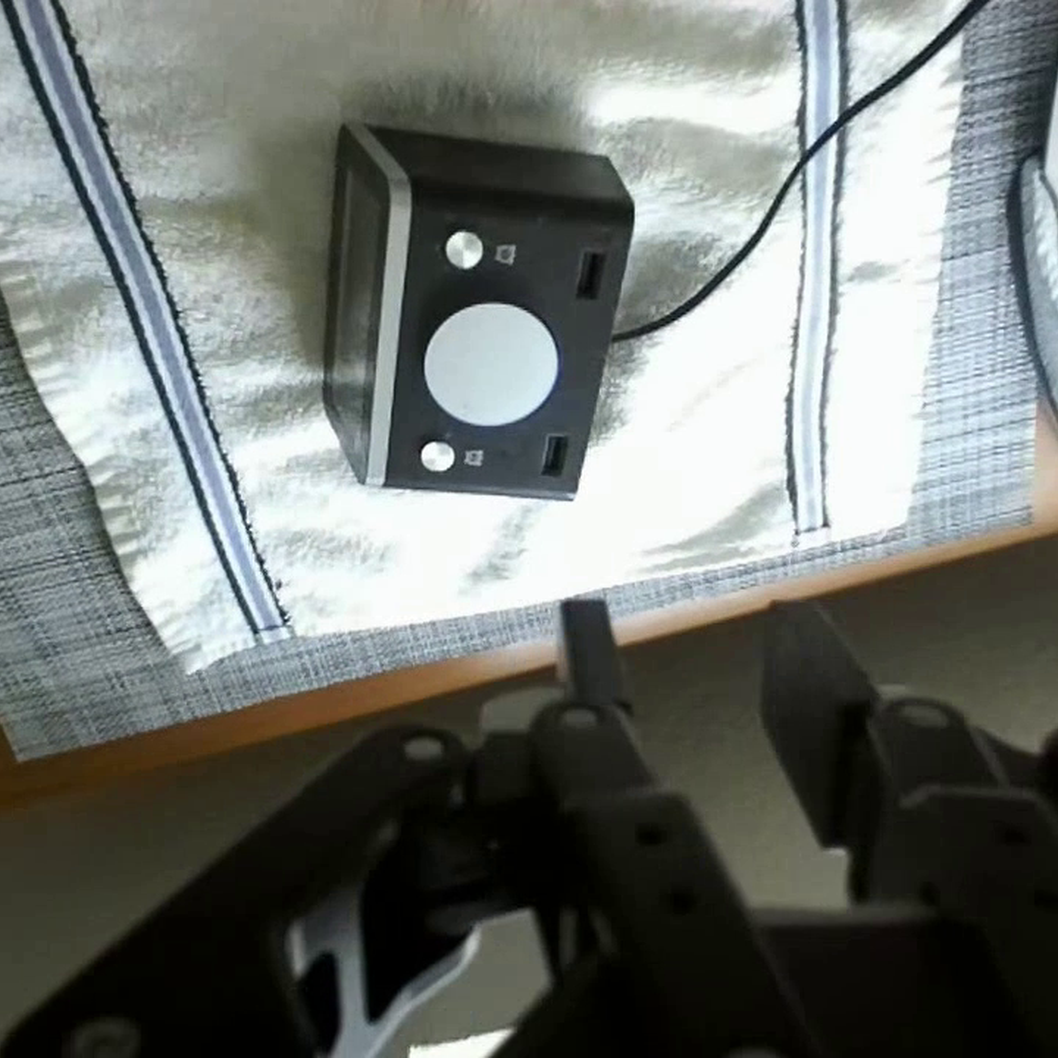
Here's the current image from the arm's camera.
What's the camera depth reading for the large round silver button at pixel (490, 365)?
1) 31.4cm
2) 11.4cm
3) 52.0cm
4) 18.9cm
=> 1
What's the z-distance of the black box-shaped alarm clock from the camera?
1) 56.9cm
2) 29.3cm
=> 2
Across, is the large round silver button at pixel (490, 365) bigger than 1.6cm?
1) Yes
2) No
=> 1
